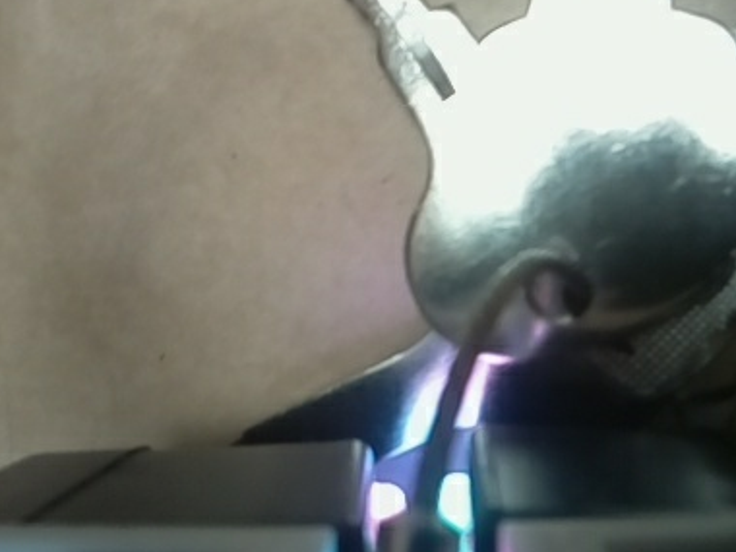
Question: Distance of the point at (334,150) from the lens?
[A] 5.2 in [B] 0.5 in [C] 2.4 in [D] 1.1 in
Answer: C

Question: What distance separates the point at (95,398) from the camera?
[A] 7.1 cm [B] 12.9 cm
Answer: A

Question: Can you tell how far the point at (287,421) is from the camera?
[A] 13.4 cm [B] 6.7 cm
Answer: B

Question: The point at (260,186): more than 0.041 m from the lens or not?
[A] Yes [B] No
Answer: A

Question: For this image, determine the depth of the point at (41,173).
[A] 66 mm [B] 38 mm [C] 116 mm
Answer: A

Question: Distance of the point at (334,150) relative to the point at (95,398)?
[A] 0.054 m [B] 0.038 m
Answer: B

